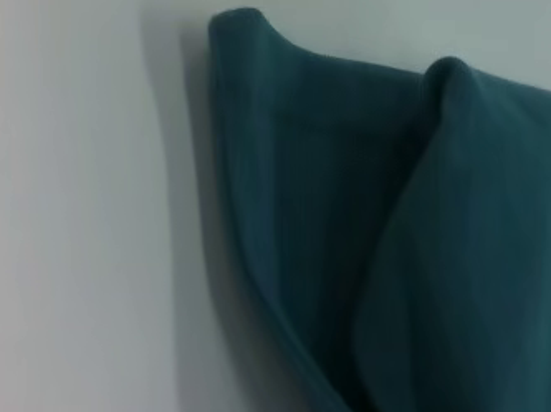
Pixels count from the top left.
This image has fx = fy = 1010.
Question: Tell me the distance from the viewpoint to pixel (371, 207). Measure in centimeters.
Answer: 24.7 centimeters

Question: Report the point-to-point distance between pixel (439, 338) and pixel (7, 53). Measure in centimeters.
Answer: 11.5 centimeters

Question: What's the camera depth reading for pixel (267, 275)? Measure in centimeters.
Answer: 22.2 centimeters

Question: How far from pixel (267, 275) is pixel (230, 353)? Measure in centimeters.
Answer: 2.0 centimeters

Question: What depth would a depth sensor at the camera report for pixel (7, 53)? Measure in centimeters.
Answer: 21.0 centimeters

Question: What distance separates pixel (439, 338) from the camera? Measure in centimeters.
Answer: 23.6 centimeters

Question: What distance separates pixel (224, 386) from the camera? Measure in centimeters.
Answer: 20.7 centimeters

